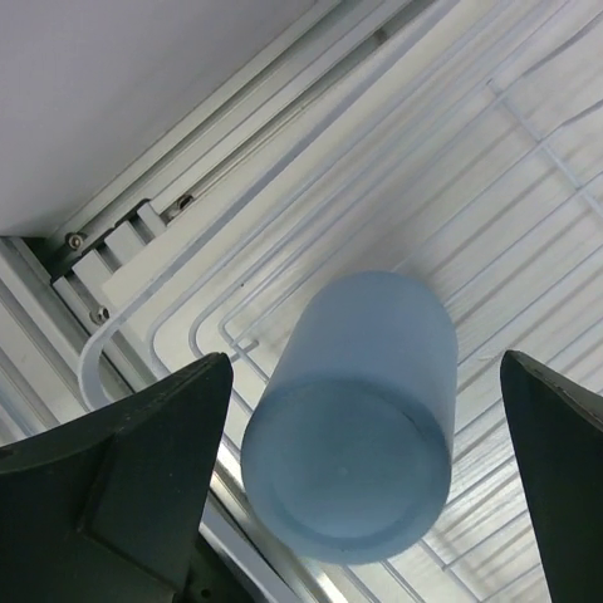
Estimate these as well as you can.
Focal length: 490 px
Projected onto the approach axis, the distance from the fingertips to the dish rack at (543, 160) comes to fifteen centimetres.
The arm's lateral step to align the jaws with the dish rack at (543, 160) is ten centimetres to the right.
